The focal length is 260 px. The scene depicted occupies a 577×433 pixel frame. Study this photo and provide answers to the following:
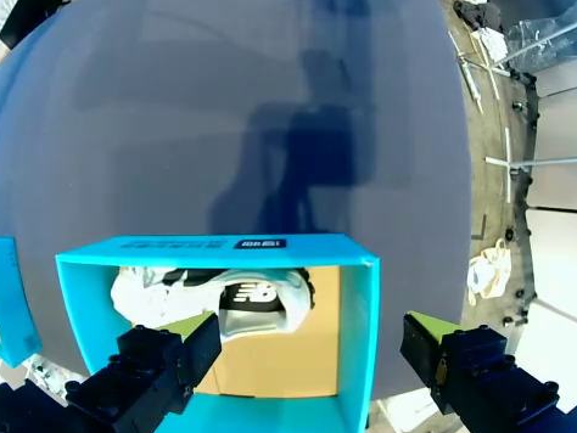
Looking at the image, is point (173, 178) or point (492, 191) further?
point (492, 191)

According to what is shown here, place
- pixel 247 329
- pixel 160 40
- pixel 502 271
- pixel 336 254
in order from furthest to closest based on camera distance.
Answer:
pixel 502 271 → pixel 160 40 → pixel 247 329 → pixel 336 254

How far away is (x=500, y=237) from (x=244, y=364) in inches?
61.41

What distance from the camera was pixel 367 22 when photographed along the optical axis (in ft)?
1.092

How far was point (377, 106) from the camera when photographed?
1.132ft

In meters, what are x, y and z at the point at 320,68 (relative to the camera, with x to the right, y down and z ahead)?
(0.044, -0.223, 0.340)

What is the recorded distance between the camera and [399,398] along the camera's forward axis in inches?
33.26

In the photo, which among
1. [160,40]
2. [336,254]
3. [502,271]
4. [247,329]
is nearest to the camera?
[336,254]

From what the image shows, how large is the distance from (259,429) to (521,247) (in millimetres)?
1796

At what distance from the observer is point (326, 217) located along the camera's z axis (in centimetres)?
35.7

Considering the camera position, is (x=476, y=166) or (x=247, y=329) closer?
(x=247, y=329)

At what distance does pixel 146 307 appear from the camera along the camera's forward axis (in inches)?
11.03

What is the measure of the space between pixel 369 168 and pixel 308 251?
0.568 ft

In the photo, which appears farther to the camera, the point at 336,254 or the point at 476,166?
the point at 476,166

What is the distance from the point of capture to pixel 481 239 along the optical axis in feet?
3.777

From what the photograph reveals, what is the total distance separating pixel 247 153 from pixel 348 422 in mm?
420

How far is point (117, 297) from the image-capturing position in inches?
11.58

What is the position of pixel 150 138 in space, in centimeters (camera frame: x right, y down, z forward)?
(-21.7, -12.0, 34.6)

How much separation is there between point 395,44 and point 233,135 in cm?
30.9

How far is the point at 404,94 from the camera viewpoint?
34.4 centimetres

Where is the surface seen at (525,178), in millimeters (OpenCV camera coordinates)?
(1525, -259, 1129)

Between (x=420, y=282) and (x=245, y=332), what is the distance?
281 mm

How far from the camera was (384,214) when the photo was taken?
0.357 meters
